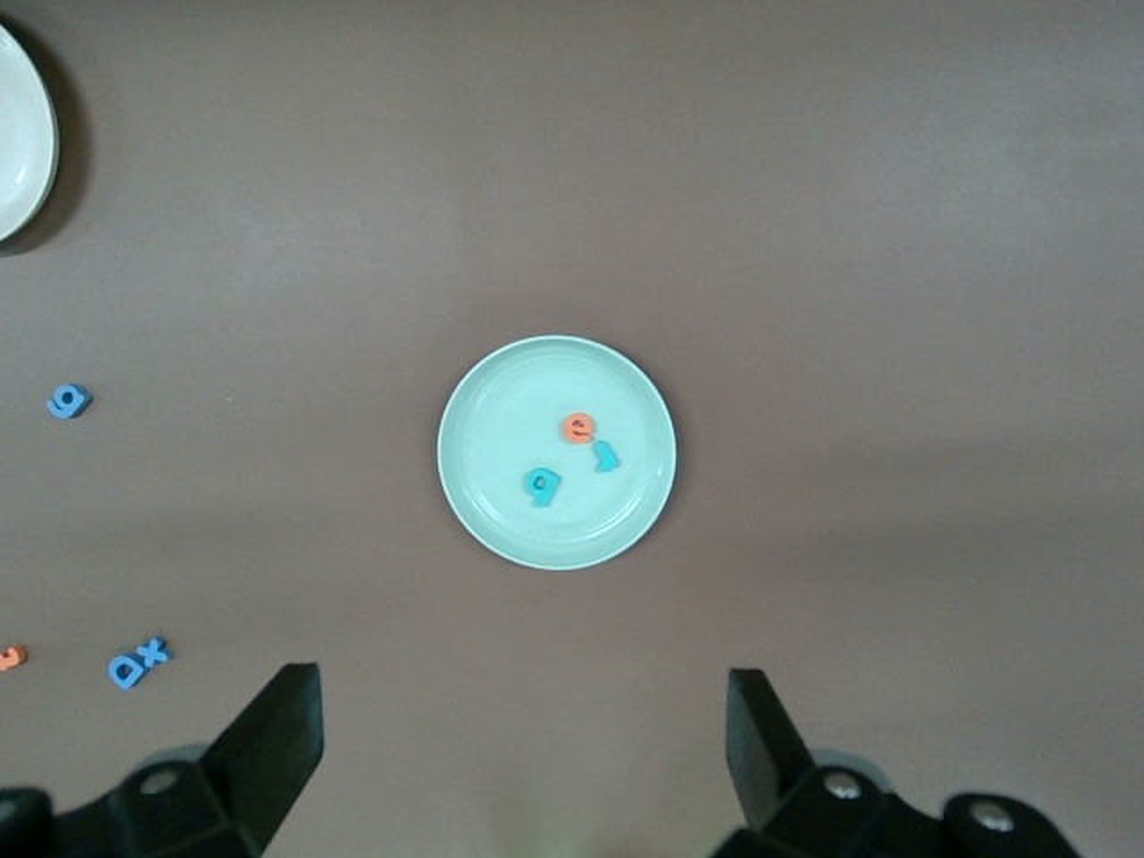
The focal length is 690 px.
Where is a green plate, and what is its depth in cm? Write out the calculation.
Position in the image: (608, 519)
Edges: (437, 454), (676, 454)
Apparent size = 676 − 437 = 239 px
Real size ≈ 19.9 cm
Distance from the camera = focal length × real size / apparent size = 690 × 19.9 / 239 = 57.5 cm
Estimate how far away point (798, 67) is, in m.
0.533
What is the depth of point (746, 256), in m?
0.561
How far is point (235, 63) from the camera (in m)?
0.556
